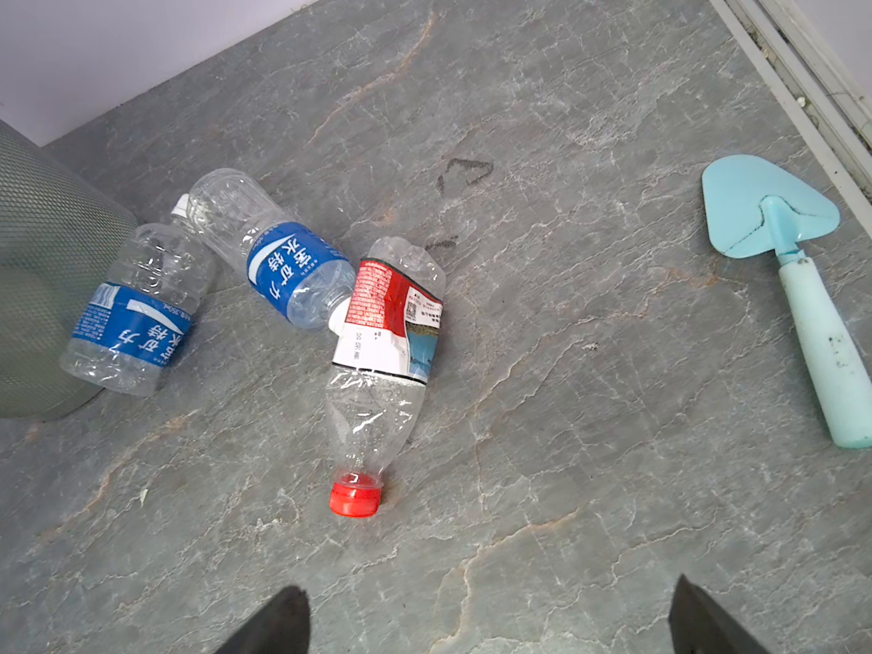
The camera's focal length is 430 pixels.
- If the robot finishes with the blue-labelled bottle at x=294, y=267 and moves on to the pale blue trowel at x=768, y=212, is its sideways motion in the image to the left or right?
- Right
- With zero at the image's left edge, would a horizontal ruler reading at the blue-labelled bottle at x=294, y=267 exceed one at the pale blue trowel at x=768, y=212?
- No
